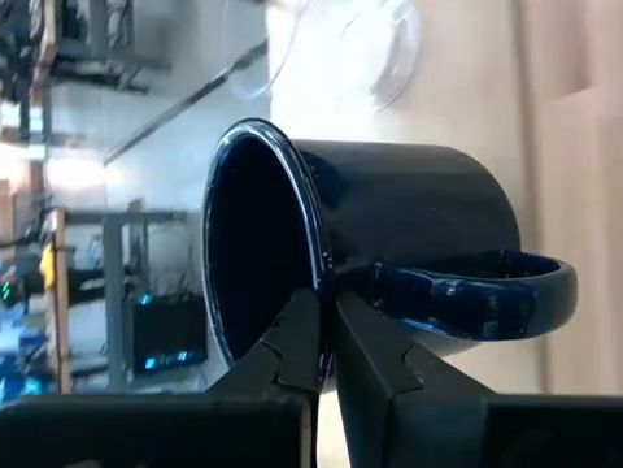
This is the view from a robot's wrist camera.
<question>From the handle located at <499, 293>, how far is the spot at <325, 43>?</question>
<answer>23.1cm.</answer>
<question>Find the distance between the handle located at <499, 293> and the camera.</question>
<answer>9.4cm.</answer>
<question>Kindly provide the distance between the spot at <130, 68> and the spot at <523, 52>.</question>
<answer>361.1cm.</answer>
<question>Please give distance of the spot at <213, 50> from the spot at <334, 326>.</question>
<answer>283.0cm.</answer>
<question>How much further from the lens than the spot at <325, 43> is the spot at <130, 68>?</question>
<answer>295.0cm.</answer>
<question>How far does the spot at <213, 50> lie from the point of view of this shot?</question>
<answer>259.6cm.</answer>
